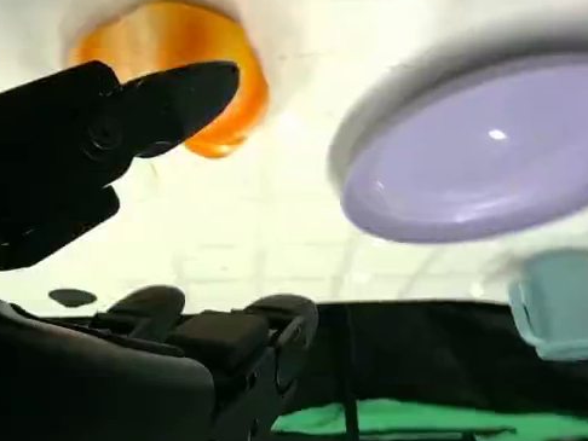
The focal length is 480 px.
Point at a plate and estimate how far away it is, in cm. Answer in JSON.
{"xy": [490, 154], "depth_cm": 32.0}
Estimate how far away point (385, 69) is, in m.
0.256
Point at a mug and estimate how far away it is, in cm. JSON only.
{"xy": [561, 303], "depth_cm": 45.5}
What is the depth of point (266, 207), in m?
0.389
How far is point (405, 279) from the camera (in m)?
0.539
